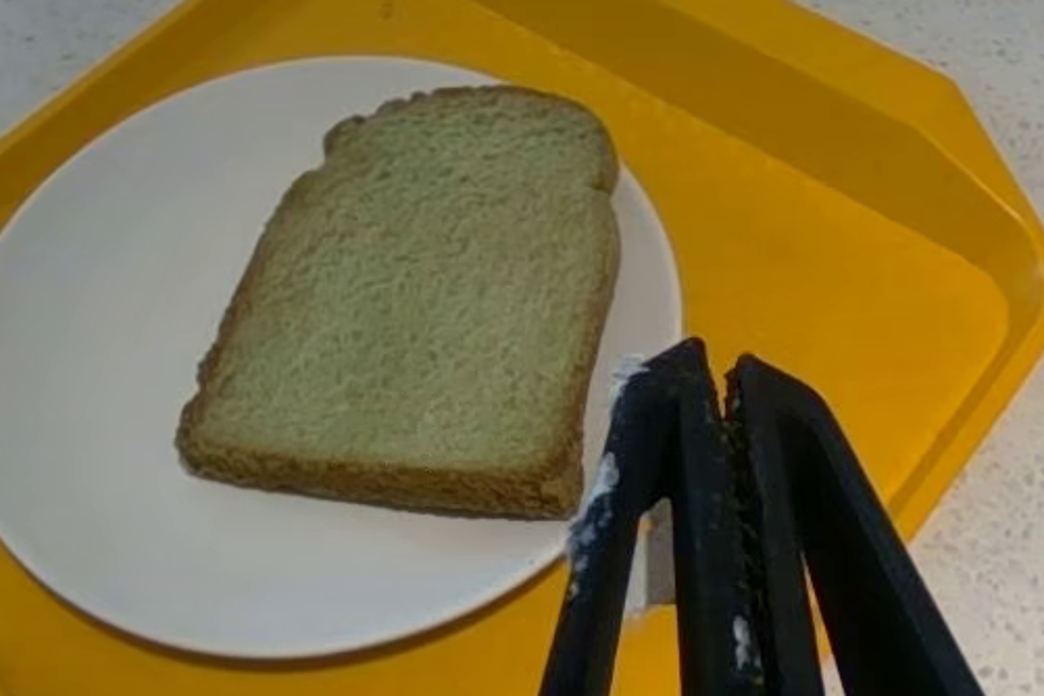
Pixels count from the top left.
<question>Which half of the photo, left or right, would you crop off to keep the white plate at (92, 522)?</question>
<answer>Right</answer>
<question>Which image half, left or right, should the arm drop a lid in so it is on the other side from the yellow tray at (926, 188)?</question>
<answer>Left</answer>
